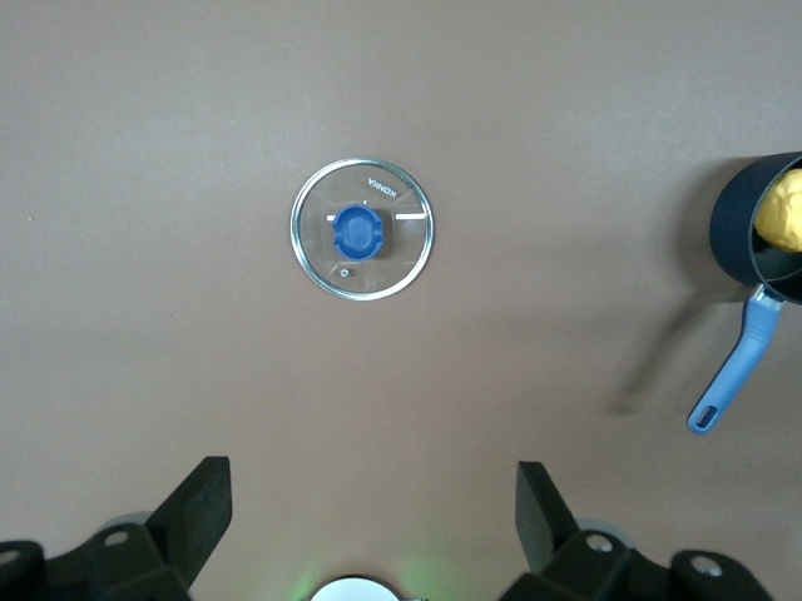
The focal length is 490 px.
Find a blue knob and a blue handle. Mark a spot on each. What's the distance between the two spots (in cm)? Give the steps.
Blue knob: pixel (357, 224), depth ≈ 53.8 cm
Blue handle: pixel (761, 307), depth ≈ 52.8 cm
Difference across the image ≈ 45.3 cm
Depth difference = 53.8 − 52.8 = 1.0 cm
Total distance = √(difference across the image² + depth difference²) = √(45.3² + 1.0²) = 45.3 cm
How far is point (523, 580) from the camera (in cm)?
8.6
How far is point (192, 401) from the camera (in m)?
0.653
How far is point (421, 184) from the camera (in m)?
0.583
